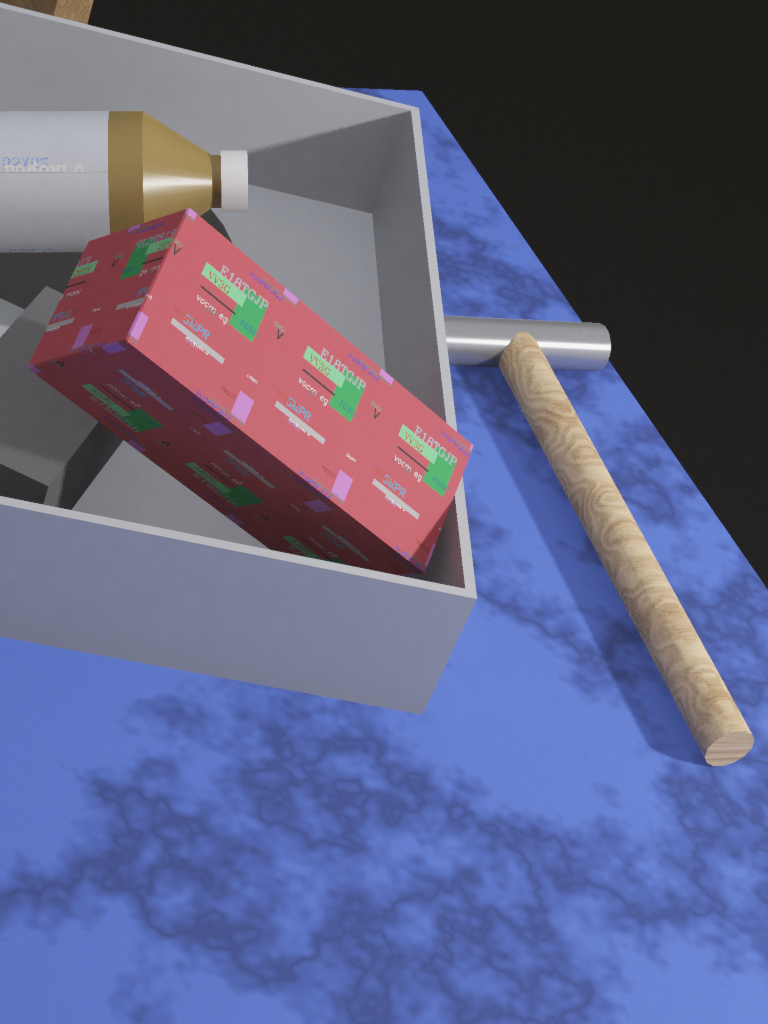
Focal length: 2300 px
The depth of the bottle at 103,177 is 109.7 cm.
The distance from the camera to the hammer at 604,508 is 115.9 cm.
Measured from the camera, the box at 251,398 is 96.9 cm away.
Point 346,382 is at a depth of 100.6 cm.
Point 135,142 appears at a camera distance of 110.2 cm.
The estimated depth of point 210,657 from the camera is 101.0 cm.
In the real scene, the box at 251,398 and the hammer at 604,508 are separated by 25.7 cm, point to point.
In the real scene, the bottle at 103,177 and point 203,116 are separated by 20.0 cm, point to point.
